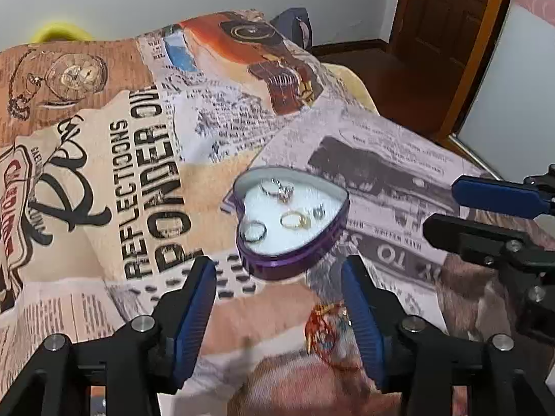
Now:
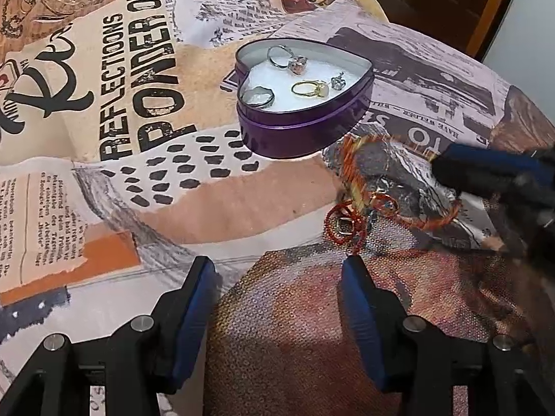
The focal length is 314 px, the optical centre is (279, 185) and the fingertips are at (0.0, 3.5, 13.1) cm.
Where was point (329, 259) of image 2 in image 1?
[310, 362]
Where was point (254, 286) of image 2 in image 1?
[256, 384]
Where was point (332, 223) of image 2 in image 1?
[313, 334]
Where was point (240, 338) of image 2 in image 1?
out of view
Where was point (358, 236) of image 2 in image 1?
[332, 345]
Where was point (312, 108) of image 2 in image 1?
[297, 245]
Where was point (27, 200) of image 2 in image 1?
[74, 318]
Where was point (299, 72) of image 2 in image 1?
[286, 201]
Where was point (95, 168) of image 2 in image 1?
[124, 286]
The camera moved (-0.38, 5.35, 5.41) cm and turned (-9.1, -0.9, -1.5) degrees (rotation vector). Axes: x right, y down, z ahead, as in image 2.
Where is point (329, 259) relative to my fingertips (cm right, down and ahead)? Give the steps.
Same point in image 1: (310, 362)
Lens distortion: too large to triangulate
Depth ≈ 15.4 cm
Right of the camera = (x - centre x) * depth / focal length = (329 - 279) * 15.4 / 314 = 2.5 cm
Down from the camera = (y - centre y) * depth / focal length = (259 - 185) * 15.4 / 314 = 3.6 cm
Offset = (right, down, depth) - fingertips = (2.5, 3.6, 15.4) - (0.0, 3.5, 13.1) = (2.5, 0.1, 2.3) cm
If I closed now, would that point be between the fingertips? no
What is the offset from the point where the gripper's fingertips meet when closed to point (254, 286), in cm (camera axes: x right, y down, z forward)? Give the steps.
Same point in image 1: (256, 384)
Lens distortion: too large to triangulate
Depth ≈ 13.9 cm
Right of the camera ≈ -1.2 cm
Down from the camera ≈ 4.6 cm
Offset = (right, down, depth) - fingertips = (-1.2, 4.6, 13.9) - (0.0, 3.5, 13.1) = (-1.2, 1.1, 0.8) cm
If I closed now, would that point be between the fingertips? maybe
